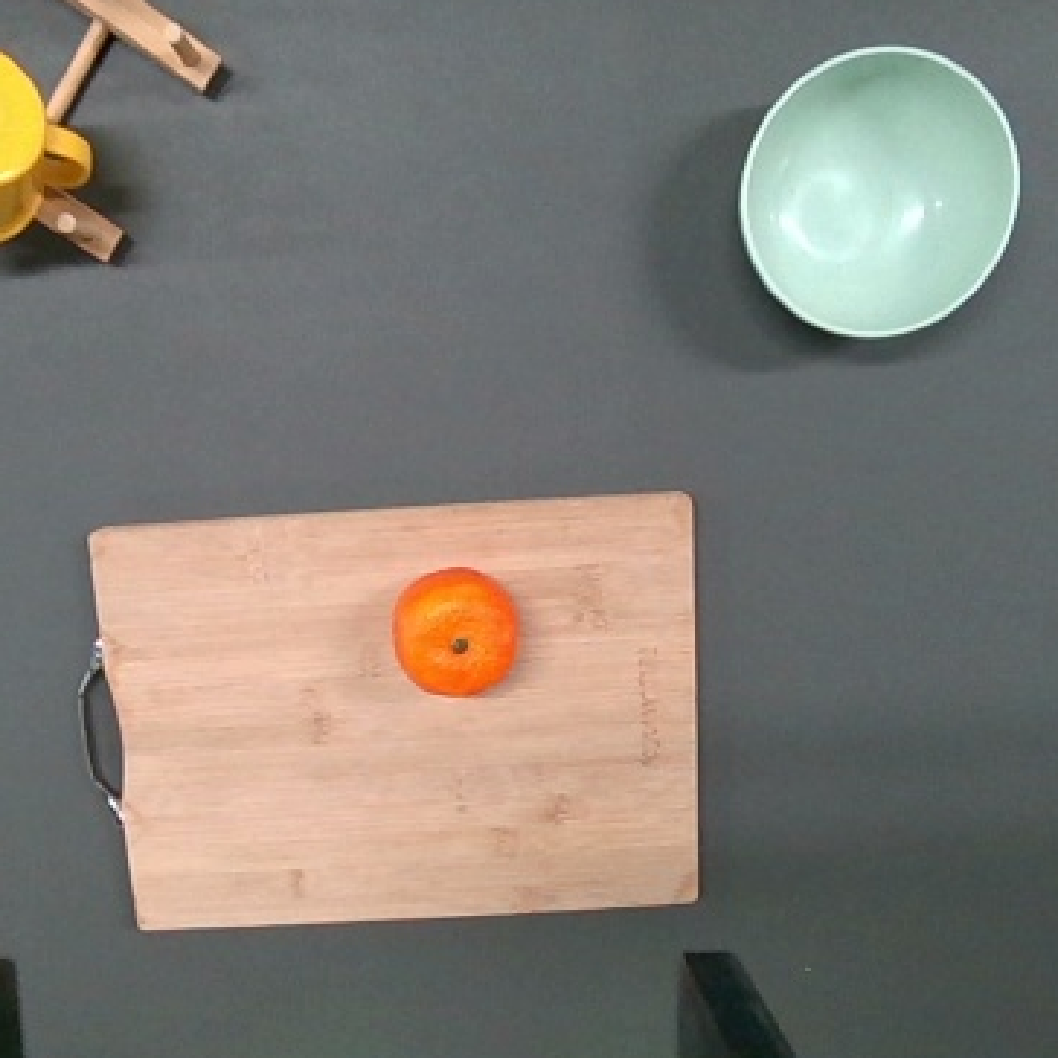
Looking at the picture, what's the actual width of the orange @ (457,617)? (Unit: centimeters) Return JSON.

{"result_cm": 6.3}

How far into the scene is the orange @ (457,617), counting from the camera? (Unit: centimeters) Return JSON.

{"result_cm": 56.6}

